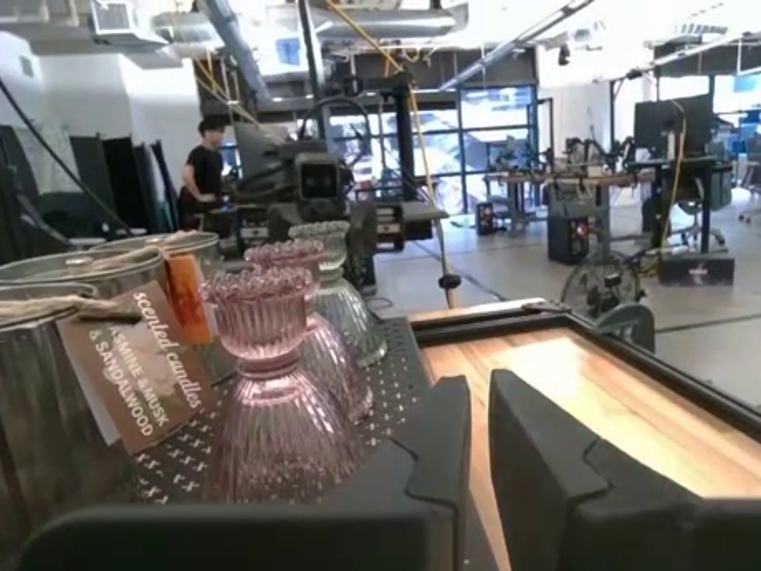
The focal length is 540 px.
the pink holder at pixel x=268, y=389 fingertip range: 0.113 m
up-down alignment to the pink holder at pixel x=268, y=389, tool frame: 0.044 m down
